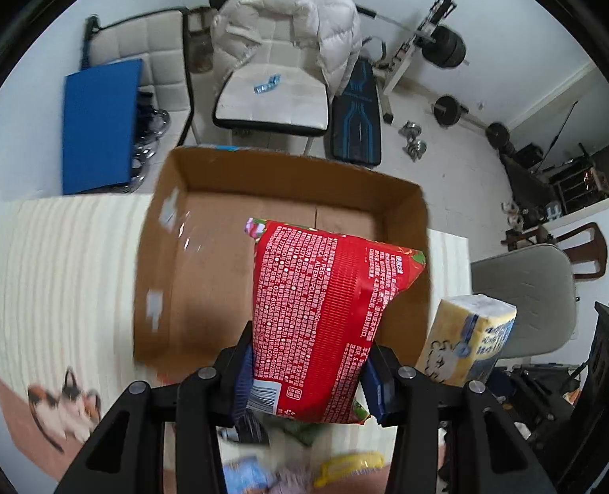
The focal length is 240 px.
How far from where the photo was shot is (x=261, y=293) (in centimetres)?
9.5

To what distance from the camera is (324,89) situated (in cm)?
85.3

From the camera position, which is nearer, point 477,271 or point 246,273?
point 246,273

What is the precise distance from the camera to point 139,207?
32.3cm

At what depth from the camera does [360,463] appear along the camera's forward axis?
0.874 ft

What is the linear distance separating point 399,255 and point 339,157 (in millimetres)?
1197

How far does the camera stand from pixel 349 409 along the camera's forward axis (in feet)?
0.304

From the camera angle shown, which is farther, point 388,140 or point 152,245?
point 388,140

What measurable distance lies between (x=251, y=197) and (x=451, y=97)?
6.467 ft

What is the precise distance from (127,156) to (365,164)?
111.4 cm

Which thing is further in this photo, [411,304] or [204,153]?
[411,304]

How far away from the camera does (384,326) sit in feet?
1.133

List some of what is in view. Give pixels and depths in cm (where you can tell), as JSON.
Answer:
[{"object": "greyish cloth", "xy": [284, 485]}, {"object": "tissue pack", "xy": [468, 342]}, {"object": "jacket-draped chair", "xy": [280, 96], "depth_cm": 79.6}, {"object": "red snack bag", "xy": [327, 310], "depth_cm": 8.9}, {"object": "open cardboard box", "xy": [208, 255], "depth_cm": 32.3}, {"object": "grey chair", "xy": [530, 294]}]

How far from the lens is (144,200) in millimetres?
328

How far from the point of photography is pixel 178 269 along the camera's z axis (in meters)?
0.308

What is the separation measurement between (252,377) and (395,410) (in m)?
0.061

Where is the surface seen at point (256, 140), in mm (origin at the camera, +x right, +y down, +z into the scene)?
(-250, -561, 1177)

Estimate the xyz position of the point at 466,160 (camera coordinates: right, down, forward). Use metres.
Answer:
(1.328, -0.737, 1.594)
